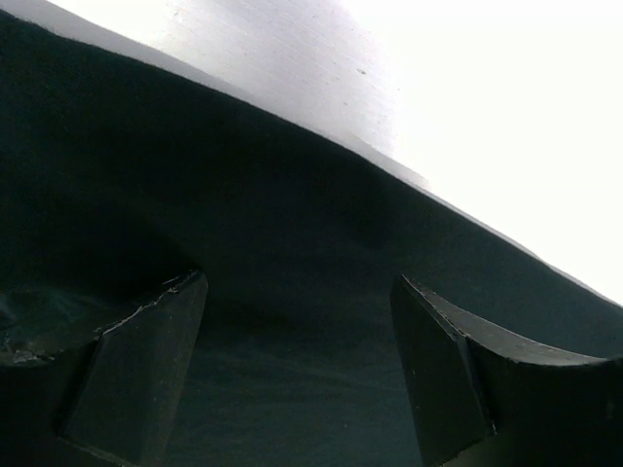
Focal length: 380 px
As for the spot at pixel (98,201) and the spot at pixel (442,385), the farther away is the spot at pixel (98,201).
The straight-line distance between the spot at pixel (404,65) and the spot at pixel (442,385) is 9.8 cm.
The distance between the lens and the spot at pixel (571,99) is 15.1 cm.
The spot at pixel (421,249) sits 16.8 cm from the camera.
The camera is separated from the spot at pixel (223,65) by 11.0 cm.
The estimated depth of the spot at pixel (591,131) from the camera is 16.3 cm.
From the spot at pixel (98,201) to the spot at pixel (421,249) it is 12.6 cm.
